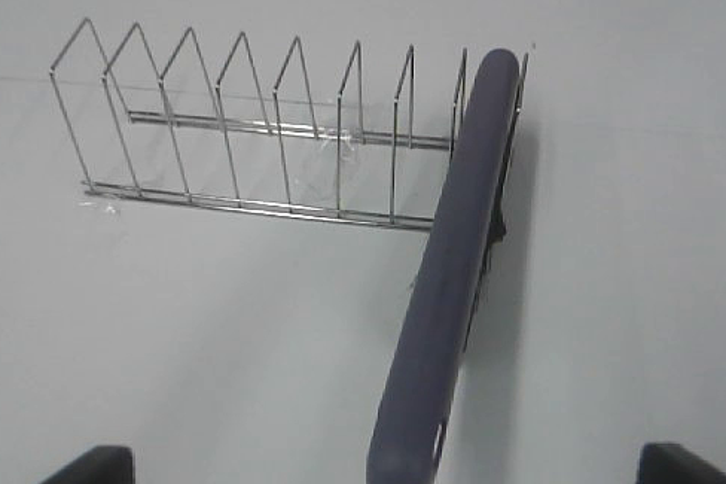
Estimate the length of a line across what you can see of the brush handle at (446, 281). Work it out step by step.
Actual span ≈ 2.9 cm
Edge pixels: (419, 274), (479, 290)
Span in the image = √((479 − 419)² + (290 − 274)²) = 62 px
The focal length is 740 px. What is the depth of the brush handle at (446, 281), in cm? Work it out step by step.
Depth = focal length × actual span ÷ span in the image = 740 × 2.9 ÷ 62 = 34.6 cm
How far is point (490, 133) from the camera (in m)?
0.419
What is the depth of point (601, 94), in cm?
59.4
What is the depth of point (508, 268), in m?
0.494
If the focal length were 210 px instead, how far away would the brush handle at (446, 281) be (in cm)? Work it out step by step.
Depth = focal length × actual span ÷ span in the image = 210 × 2.9 ÷ 62 = 9.8 cm
